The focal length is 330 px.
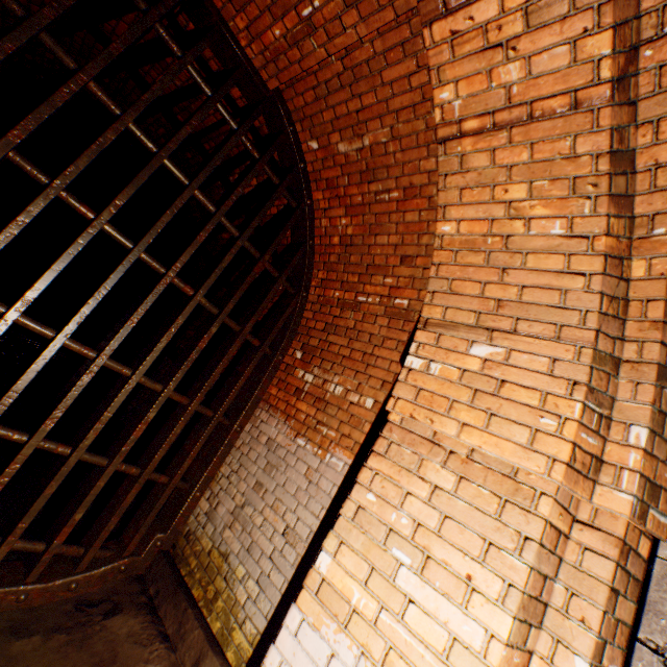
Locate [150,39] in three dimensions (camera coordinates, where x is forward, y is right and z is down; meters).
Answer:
(3.44, -1.88, -3.03)

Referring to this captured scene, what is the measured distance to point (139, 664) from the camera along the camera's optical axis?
2.34 meters

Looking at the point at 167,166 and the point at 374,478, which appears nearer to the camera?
the point at 374,478

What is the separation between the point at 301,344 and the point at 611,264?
276 cm

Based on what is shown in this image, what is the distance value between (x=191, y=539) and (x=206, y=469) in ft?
2.02

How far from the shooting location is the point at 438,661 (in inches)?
50.8

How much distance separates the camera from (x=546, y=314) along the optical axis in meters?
1.60

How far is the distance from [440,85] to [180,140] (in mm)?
2057

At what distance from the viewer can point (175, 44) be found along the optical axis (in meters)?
2.60

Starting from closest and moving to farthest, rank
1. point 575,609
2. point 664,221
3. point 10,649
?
point 575,609 < point 664,221 < point 10,649

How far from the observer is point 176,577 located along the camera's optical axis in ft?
9.48

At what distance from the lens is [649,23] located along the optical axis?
133 cm

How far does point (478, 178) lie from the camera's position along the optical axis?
5.74 feet

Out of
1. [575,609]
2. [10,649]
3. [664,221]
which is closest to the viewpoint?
[575,609]

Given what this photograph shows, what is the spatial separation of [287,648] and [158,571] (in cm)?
208

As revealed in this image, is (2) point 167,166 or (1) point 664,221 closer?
(1) point 664,221

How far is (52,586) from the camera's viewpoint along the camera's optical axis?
2605 millimetres

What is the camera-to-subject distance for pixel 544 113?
146 cm

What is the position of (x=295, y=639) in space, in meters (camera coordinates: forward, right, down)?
(1.58, -0.18, 1.45)

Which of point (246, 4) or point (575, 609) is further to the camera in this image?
point (246, 4)

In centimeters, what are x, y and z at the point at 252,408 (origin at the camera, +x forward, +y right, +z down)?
(360, -87, 80)

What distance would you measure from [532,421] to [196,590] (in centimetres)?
302

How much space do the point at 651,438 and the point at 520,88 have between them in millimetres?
1661
